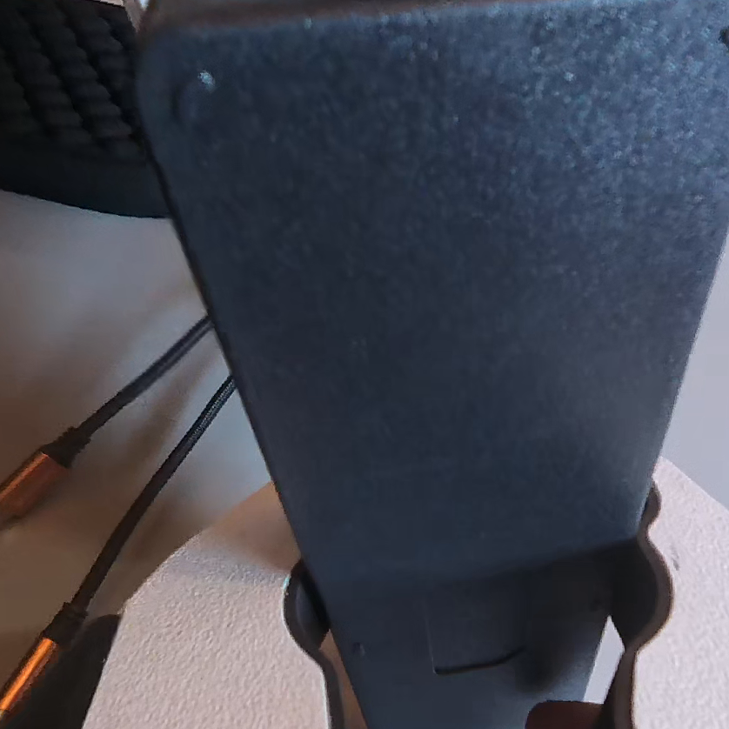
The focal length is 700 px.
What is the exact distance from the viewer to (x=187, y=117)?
0.06 meters

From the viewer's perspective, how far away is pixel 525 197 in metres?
0.06

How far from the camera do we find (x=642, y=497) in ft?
0.28

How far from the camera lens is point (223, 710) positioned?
7.4 centimetres

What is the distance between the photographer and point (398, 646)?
0.10m

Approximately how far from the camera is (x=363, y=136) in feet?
0.18
